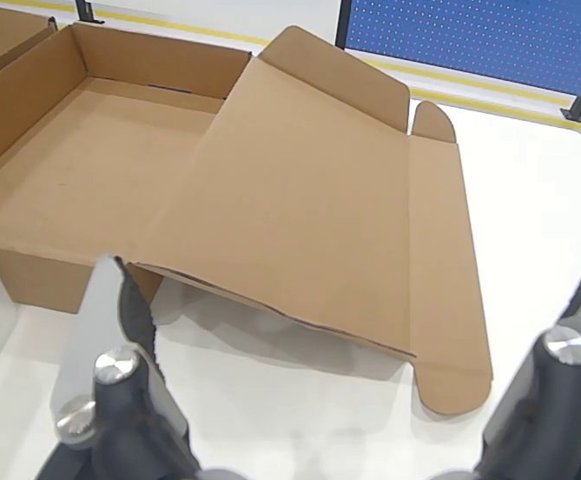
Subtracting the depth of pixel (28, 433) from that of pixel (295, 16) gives 205.7 cm.
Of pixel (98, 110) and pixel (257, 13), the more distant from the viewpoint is pixel (257, 13).
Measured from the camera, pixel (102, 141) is 45.4 cm away.
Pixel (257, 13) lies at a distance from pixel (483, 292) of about 243.0 cm.
